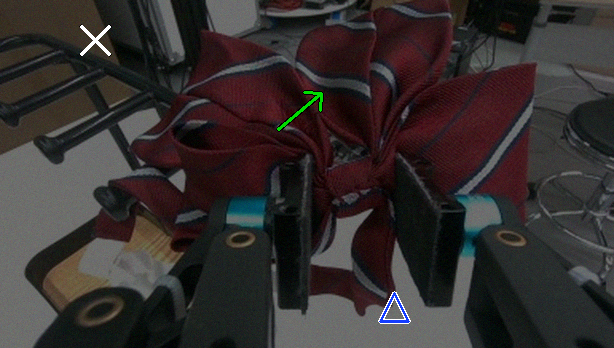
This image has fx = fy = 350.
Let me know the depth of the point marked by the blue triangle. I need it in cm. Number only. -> 27.3
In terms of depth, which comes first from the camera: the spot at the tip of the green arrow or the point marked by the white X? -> spot at the tip of the green arrow
